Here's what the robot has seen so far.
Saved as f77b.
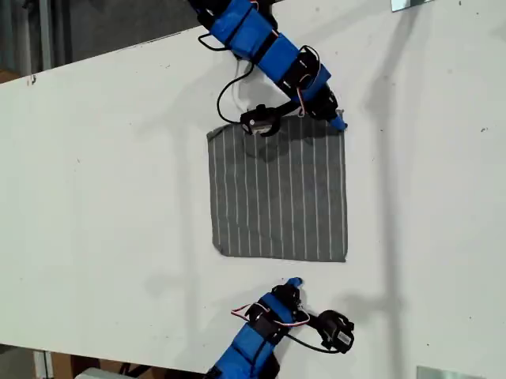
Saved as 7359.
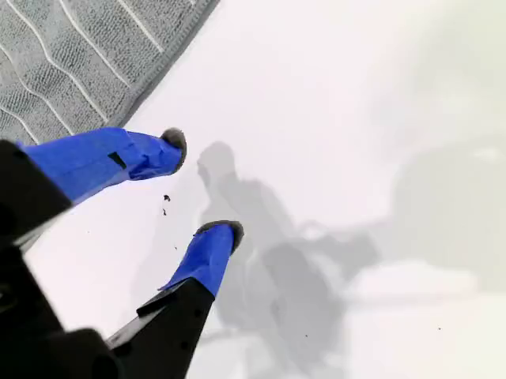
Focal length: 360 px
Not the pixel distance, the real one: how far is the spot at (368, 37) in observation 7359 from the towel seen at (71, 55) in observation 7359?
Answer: 15.1 cm
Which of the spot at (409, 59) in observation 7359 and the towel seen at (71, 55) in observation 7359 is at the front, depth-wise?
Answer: The spot at (409, 59) in observation 7359
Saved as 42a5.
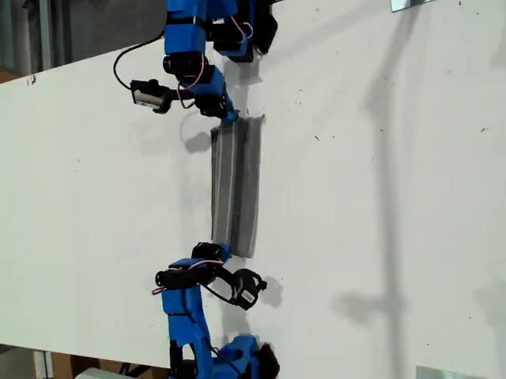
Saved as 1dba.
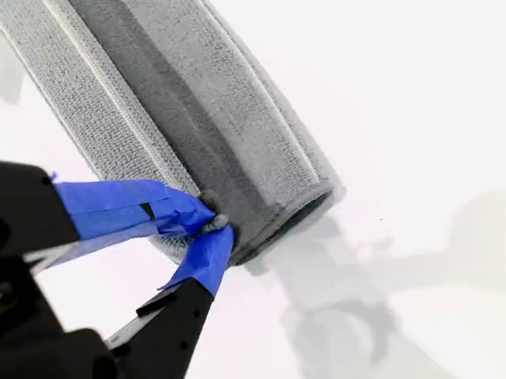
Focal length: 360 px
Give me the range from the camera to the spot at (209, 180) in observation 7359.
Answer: 17.1 cm
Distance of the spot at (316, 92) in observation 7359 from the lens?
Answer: 14.4 cm
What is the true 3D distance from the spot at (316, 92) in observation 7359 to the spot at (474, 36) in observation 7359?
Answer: 5.6 cm
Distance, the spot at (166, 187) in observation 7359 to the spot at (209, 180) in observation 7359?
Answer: 2.6 cm
